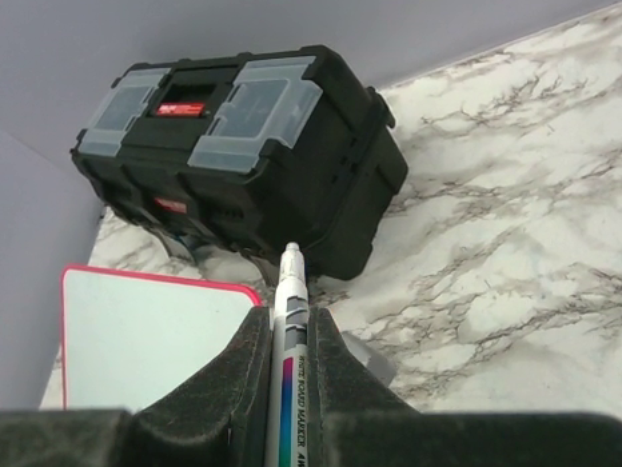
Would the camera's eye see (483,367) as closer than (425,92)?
Yes

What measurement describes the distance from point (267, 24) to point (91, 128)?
0.280 m

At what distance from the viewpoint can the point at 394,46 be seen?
0.726 m

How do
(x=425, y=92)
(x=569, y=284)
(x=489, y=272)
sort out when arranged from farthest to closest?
(x=425, y=92), (x=489, y=272), (x=569, y=284)

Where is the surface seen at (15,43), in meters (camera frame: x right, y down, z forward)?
(-0.436, -0.280, 0.780)

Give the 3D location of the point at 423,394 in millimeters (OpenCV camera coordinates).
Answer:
(112, 159, 512)

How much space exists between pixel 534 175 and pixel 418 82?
0.247 metres

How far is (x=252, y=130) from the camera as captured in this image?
0.521 meters

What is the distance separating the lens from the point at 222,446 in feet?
0.207

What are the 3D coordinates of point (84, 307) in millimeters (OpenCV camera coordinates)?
(-276, 91, 637)

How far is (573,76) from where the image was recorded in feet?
2.005

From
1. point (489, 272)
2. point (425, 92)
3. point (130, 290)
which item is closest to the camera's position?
point (489, 272)

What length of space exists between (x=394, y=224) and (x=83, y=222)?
26.80 inches

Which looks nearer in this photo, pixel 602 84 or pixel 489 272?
pixel 489 272

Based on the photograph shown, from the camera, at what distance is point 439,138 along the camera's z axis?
671mm

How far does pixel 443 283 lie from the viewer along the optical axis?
0.562 m

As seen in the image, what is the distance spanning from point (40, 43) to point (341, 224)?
1.812 ft

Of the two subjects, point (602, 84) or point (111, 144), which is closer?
point (602, 84)

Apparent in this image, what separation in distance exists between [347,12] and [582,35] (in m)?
0.291

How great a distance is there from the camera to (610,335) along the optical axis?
45.1cm

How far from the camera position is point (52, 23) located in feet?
2.443

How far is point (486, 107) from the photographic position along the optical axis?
2.150ft

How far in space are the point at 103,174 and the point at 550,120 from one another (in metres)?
0.561
